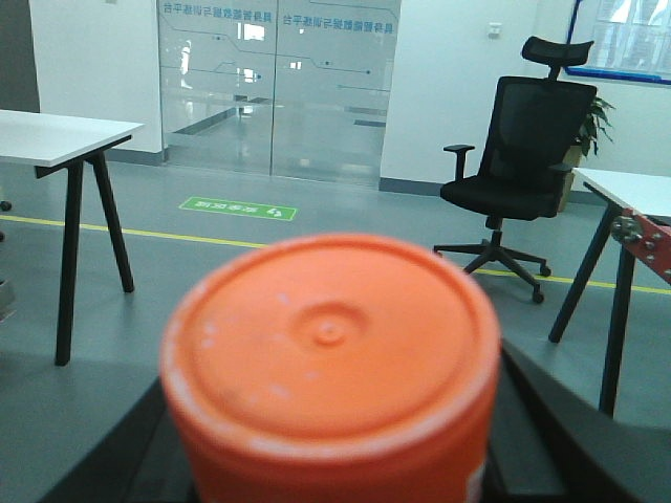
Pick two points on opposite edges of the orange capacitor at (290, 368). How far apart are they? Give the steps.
Real size ≈ 4.8 cm
Endpoints: (160, 368), (498, 368)
Size in the image = 498 − 160 = 338 px
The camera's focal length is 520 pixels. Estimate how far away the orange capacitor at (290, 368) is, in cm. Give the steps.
Distance = focal length × real size ÷ size in the image = 520 × 4.8 ÷ 338 = 7.4 cm
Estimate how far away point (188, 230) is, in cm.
298.4
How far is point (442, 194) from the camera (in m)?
2.588
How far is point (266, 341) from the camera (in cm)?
7.7
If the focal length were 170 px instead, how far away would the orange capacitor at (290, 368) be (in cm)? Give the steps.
Distance = focal length × real size ÷ size in the image = 170 × 4.8 ÷ 338 = 2.4 cm
